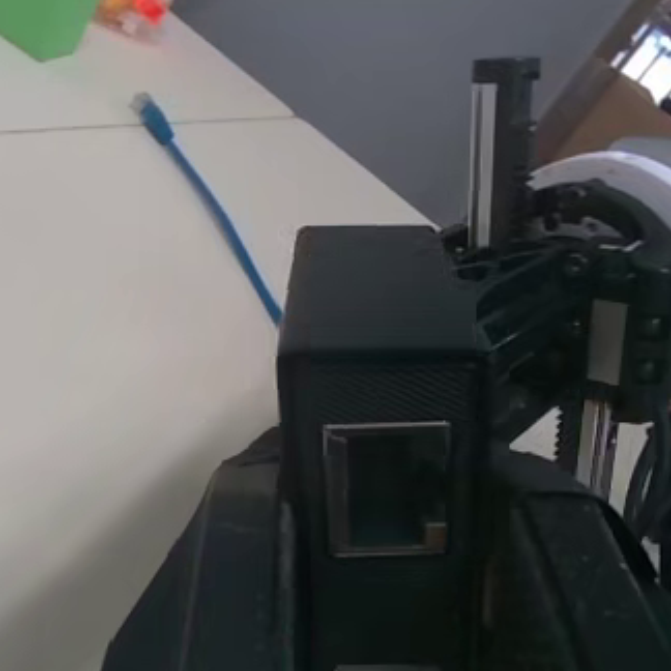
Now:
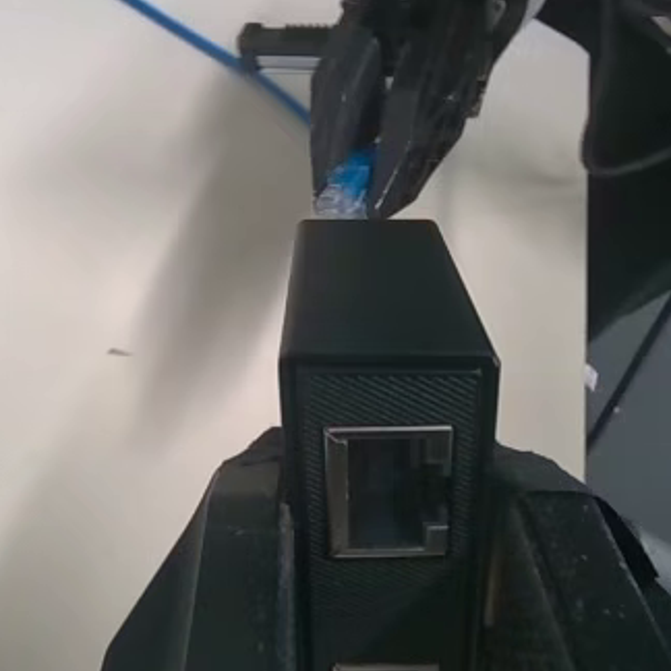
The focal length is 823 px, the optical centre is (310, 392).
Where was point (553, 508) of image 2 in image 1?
on the gripper
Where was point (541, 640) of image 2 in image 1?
on the gripper
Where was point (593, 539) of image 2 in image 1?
on the gripper
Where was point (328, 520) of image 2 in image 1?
on the gripper
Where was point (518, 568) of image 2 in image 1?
on the gripper
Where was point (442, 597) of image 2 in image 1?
on the gripper
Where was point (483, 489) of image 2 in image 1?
on the gripper
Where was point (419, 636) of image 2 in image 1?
on the gripper
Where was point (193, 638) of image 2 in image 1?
on the gripper
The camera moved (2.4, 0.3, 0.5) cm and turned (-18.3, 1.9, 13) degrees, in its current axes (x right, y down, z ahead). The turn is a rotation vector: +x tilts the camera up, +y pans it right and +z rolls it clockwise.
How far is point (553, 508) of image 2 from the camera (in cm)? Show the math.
Match in image 1: it moves with the camera, so can't triangulate
Estimated depth ≈ 7.7 cm
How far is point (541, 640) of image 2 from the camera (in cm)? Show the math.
Match in image 1: it moves with the camera, so can't triangulate
Estimated depth ≈ 6.5 cm
